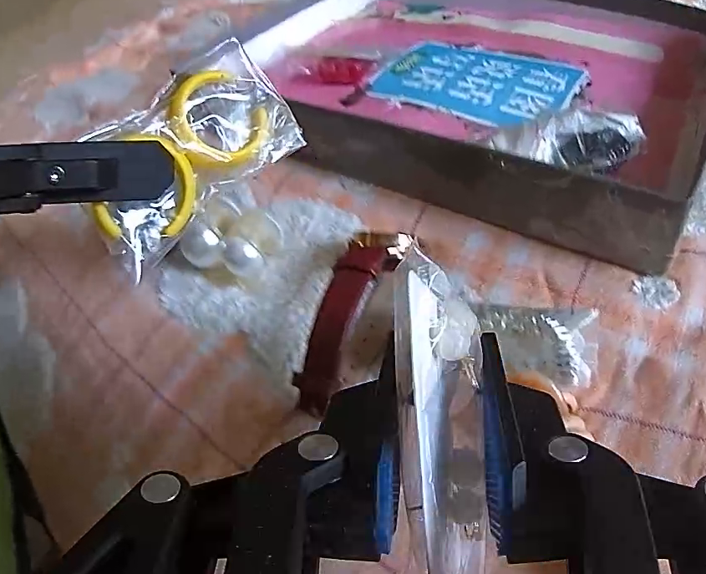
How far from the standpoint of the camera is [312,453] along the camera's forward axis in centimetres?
8.3

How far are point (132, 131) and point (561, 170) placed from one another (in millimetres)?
154

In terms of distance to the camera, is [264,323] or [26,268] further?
[26,268]

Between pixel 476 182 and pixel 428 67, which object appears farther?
pixel 428 67

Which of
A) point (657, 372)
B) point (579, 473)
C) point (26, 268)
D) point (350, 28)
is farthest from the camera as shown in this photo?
point (350, 28)

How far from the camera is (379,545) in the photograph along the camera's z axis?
7.4cm

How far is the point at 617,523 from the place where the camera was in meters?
0.060

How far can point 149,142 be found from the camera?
15.0 cm

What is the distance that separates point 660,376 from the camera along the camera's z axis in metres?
0.154

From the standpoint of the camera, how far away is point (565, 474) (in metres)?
0.074

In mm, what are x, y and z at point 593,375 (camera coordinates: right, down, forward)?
(82, 33, 164)

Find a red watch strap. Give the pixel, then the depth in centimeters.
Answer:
[337, 325], 17.5 centimeters

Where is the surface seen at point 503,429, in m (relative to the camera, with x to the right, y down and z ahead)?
(0.026, 0.026, 0.086)

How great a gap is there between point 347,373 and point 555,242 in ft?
0.325

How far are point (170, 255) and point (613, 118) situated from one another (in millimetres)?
219

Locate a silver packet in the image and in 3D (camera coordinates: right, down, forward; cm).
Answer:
(545, 334), at (6.1, 1.6, 15.7)

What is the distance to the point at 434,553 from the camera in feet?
0.313

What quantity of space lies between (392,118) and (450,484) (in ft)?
0.718

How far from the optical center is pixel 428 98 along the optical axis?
279mm
